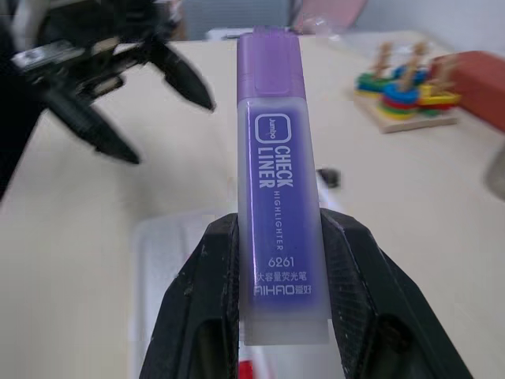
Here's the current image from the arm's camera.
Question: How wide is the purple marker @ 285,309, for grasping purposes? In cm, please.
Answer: About 2.3 cm, judging by the image.

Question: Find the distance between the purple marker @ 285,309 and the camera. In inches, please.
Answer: Roughly 3.1 in from the viewpoint.

